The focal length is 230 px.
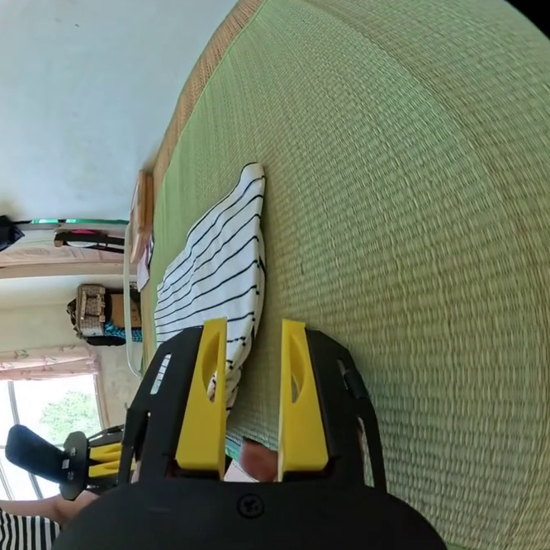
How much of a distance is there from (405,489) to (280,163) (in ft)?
0.95

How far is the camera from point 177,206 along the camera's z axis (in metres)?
0.56

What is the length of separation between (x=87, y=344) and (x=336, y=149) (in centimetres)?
322.8

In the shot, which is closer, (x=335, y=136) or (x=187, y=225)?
(x=335, y=136)

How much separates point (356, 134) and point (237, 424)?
1.064ft

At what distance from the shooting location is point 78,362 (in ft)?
6.70

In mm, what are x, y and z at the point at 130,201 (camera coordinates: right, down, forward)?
(-788, -449, 1151)

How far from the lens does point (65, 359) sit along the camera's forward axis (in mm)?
1948

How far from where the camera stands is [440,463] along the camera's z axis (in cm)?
8.1

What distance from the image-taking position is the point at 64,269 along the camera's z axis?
1.62 metres

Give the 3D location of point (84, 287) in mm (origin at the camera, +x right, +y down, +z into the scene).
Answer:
(-1922, 29, 1896)

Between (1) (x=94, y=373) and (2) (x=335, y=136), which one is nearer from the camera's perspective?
(2) (x=335, y=136)

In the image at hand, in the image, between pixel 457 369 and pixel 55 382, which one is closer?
pixel 457 369

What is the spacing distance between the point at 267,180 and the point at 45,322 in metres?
3.30

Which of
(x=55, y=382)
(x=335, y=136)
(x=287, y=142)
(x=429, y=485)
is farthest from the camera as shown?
(x=55, y=382)

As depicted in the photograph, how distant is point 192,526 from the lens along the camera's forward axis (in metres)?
0.03

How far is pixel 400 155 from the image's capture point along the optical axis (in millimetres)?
132

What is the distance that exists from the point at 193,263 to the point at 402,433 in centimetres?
38.7

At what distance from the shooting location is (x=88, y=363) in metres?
2.13

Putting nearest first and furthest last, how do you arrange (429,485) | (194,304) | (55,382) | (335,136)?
(429,485) → (335,136) → (194,304) → (55,382)

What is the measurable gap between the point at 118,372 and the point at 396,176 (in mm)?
3283

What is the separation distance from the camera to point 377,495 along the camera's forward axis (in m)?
0.04

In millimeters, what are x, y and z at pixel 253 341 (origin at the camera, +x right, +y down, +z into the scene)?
(-22, 66, 225)
